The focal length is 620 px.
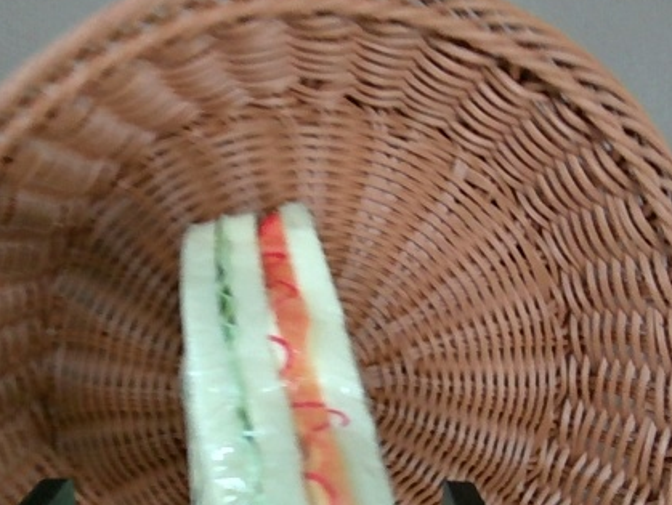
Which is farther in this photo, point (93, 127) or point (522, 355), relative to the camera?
point (522, 355)

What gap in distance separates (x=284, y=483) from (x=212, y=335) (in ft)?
0.18

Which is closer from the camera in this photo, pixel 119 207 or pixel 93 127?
pixel 93 127

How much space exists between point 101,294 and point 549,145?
17.9 cm

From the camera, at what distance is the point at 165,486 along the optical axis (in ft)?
0.82

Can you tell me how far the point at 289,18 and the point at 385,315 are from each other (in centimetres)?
11.9

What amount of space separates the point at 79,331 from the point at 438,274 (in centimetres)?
14.7

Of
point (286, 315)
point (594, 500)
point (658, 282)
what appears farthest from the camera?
point (594, 500)

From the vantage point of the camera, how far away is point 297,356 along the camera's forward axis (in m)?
0.19

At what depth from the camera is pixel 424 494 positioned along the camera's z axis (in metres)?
0.27

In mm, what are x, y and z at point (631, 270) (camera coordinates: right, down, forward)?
(109, 7, 235)

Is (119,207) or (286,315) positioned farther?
(119,207)

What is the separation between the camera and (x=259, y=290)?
0.20 m

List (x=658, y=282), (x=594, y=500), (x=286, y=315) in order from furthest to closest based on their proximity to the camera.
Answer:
(x=594, y=500)
(x=658, y=282)
(x=286, y=315)

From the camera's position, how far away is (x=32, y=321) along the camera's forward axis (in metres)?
0.24

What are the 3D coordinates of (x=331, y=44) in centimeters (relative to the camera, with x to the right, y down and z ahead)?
(-0.2, -7.0, 21.5)

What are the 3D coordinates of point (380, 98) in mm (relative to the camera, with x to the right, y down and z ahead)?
(17, -58, 240)

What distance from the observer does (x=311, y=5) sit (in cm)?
19.7

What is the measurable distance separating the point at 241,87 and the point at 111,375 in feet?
0.41

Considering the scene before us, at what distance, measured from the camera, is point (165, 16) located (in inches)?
7.55

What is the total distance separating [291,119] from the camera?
0.24m

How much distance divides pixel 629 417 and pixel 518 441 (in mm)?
46

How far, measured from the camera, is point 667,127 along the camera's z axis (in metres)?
0.27
